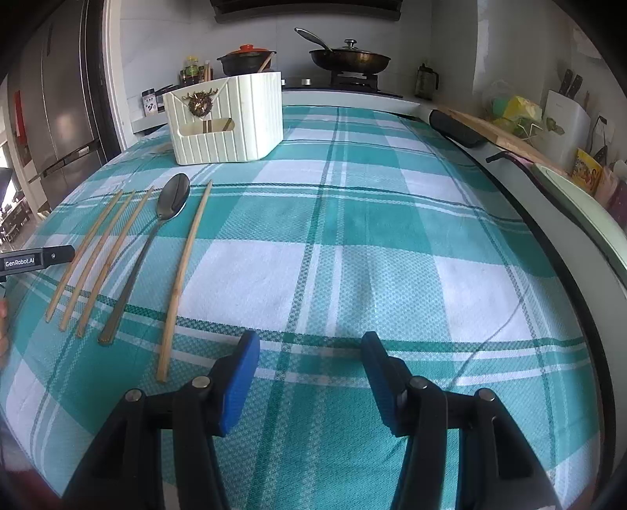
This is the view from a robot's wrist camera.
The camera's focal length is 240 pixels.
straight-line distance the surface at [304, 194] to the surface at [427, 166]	203 mm
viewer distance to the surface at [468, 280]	154 mm
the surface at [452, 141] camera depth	414 mm
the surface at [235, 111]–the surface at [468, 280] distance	310 mm
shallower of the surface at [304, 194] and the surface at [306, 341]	the surface at [306, 341]
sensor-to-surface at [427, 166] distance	297 mm
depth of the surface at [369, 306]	141 mm
